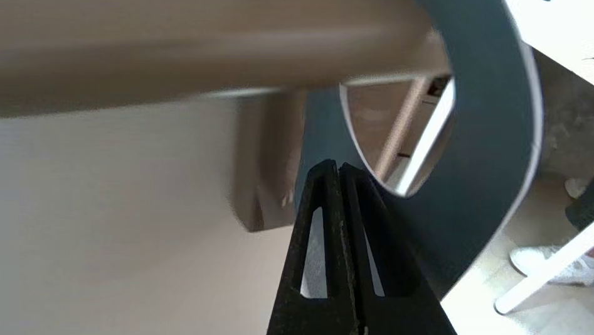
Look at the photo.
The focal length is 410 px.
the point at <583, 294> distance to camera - 1309 mm
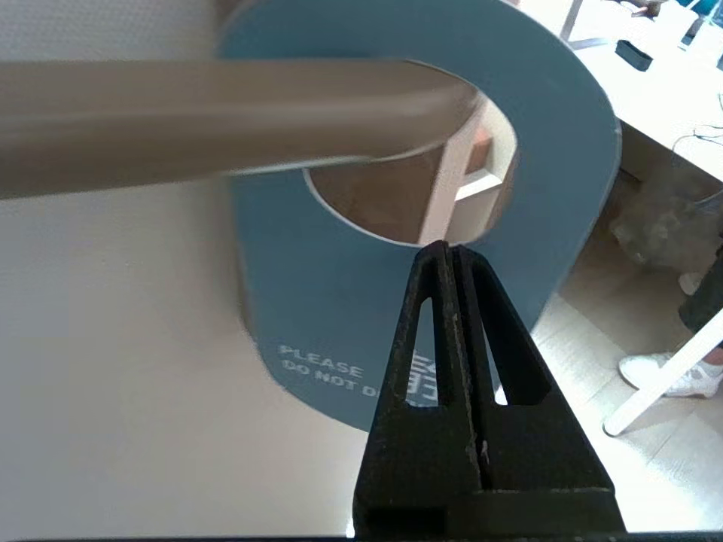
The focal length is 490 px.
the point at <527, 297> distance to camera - 143 mm
